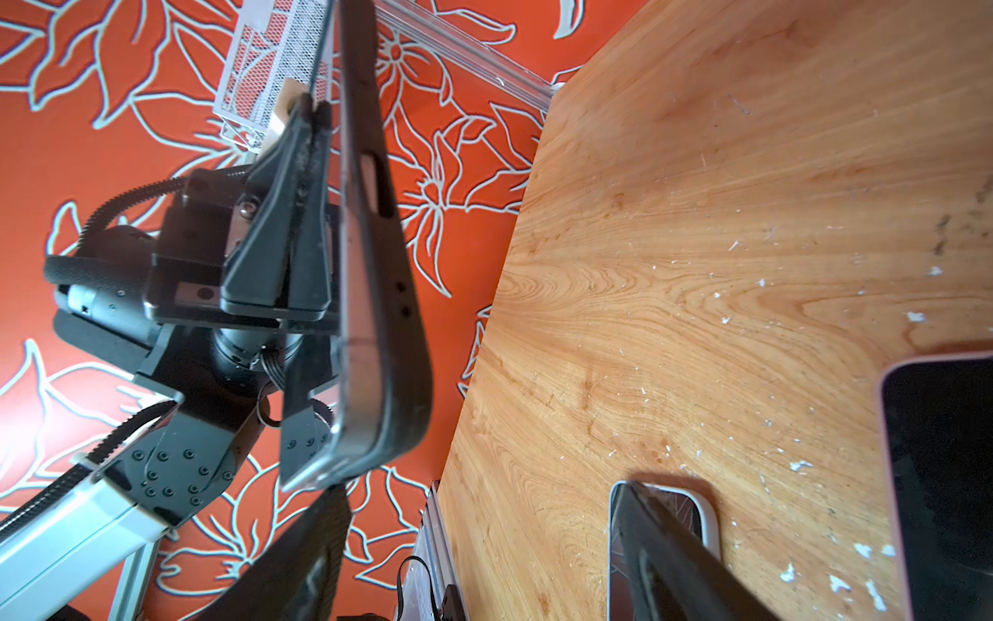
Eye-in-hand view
You're trying to reach the cased phone @ (384,280). Move left or right?

Left

Tell me how much farther the gripper must advance to line up with the white case @ (704,516). In centimetres, please.

Around 5.5 centimeters

What's the planar correction from the current tool axis to the white case @ (704,516) in centimetres?

11.9 centimeters to the right, 9.3 centimeters down

Gripper frame: the cased phone @ (384,280)'s up/down offset from the tool axis in centimetres?

6.0 centimeters up

